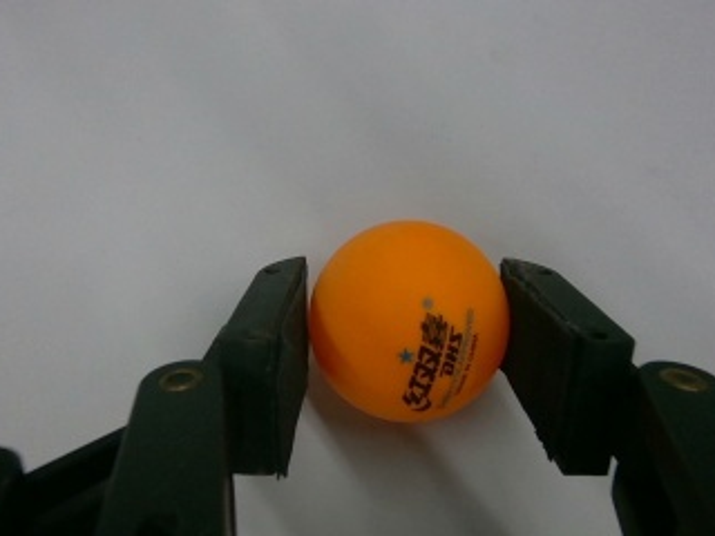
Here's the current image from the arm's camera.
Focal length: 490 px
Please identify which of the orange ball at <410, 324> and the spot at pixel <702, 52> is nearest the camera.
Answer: orange ball at <410, 324>
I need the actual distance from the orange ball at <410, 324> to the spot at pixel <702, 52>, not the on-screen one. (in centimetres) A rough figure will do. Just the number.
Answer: 15
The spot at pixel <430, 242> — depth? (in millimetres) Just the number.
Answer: 80
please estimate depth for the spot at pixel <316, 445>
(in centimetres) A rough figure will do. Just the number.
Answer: 11
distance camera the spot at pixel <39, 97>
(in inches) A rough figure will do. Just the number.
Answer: 5
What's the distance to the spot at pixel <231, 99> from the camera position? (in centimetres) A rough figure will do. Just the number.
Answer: 13
